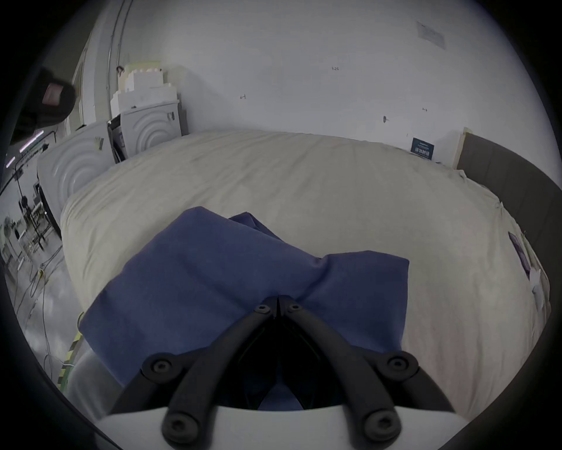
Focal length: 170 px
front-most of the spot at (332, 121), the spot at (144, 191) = spot at (144, 191)
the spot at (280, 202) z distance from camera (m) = 0.247
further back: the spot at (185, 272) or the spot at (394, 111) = spot at (394, 111)
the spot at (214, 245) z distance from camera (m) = 0.141
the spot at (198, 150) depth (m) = 0.538
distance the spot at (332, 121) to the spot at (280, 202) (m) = 0.967
